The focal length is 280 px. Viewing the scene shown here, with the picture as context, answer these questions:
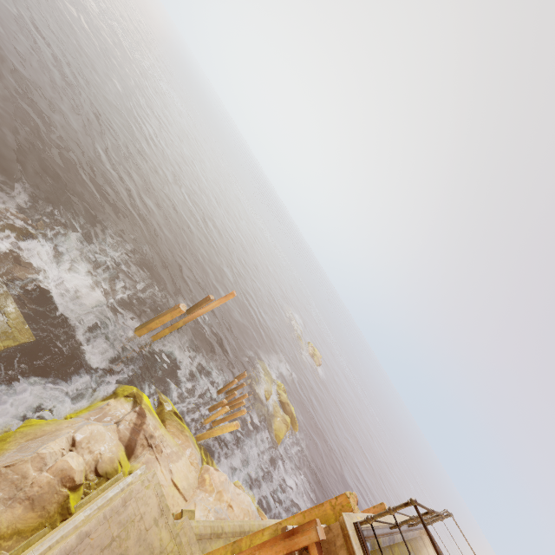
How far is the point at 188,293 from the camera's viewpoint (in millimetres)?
22859

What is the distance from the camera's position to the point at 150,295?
715 inches

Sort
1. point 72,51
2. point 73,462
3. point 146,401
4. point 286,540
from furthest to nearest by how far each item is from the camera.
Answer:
point 72,51, point 146,401, point 73,462, point 286,540

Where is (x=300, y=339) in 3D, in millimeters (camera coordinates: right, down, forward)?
(3827, 10327, 46219)

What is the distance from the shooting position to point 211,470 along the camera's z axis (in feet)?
38.1

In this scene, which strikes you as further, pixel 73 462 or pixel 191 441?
pixel 191 441

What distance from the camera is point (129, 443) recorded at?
9250 mm

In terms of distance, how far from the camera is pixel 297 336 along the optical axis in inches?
1796

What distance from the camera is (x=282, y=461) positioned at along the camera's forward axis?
71.1ft

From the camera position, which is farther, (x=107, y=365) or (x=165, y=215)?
(x=165, y=215)

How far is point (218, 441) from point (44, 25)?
129 feet

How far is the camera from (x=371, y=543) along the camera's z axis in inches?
176

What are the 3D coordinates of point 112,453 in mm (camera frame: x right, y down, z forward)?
(-5014, 5356, 8422)

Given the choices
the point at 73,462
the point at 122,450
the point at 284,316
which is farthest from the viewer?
the point at 284,316

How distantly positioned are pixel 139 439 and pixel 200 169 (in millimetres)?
52286

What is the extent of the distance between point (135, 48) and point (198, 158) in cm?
3074

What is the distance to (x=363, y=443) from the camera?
51.3 m

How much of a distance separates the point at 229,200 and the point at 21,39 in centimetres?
4294

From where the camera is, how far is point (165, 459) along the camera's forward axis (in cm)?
1022

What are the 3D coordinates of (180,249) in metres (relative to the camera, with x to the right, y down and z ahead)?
(-9.10, -2.65, 26.11)

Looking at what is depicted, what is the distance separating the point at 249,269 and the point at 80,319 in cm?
3326

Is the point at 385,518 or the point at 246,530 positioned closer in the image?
the point at 385,518

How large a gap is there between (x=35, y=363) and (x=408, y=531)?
41.8 ft
